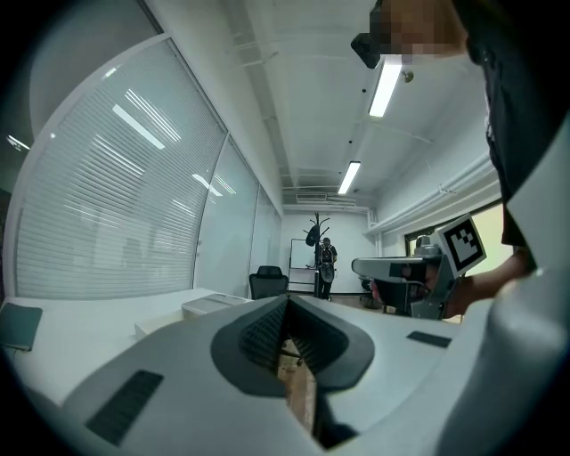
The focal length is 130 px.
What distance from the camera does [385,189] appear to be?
3291 millimetres

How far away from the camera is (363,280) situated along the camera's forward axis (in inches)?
130.47

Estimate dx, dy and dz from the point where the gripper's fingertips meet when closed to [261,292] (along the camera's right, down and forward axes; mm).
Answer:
(-311, 758, 1456)

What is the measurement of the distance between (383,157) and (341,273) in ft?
10.562

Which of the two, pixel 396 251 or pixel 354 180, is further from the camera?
pixel 354 180

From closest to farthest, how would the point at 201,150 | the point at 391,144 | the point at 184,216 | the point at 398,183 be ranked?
the point at 184,216
the point at 201,150
the point at 391,144
the point at 398,183

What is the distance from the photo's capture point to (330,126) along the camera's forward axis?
208.7 cm

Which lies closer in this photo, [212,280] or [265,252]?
[212,280]

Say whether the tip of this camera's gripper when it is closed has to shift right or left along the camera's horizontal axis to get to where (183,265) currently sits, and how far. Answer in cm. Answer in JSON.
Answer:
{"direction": "left", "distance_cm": 74.0}

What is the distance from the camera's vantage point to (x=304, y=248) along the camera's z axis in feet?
13.018

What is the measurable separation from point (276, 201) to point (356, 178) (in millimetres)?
2254

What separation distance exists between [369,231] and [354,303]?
6.643ft

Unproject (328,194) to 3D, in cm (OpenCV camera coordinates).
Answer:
(129.8, -101.2, 393.2)

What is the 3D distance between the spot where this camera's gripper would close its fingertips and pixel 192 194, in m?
1.105

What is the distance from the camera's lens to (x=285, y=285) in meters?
1.674

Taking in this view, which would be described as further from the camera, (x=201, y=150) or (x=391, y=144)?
(x=391, y=144)

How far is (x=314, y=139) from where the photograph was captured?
2.436m

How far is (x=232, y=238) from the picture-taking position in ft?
4.850

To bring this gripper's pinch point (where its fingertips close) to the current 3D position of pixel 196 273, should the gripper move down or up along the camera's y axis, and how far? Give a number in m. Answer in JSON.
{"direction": "down", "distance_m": 0.313}

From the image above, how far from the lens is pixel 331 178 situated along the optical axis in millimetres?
3629

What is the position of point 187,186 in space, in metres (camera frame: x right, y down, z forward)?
(-0.719, -0.302, 0.834)

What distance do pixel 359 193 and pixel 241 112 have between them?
3.890 m

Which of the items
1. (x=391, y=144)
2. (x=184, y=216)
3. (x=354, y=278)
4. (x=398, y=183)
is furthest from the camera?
(x=354, y=278)

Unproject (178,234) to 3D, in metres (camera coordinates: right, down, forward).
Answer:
(-0.735, 0.048, 0.779)

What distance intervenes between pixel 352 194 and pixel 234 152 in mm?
3748

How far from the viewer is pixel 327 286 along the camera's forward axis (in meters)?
2.903

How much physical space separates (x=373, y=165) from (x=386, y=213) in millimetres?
1403
